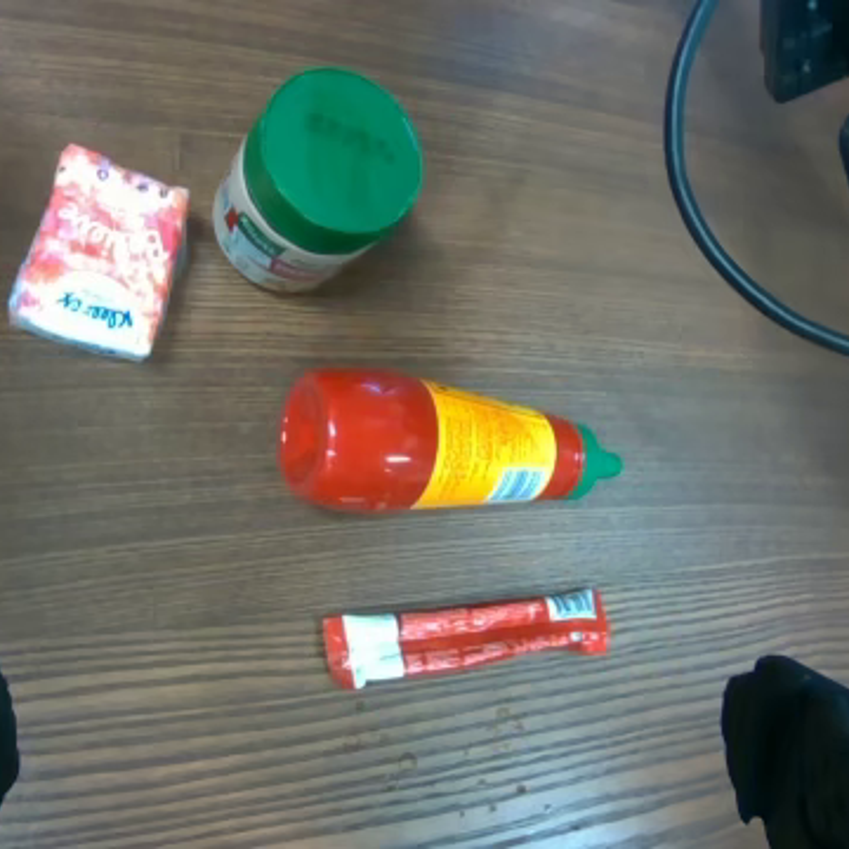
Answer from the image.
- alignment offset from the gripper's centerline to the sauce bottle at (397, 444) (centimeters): right 0.7, down 7.0
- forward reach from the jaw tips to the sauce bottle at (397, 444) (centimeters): 20.2
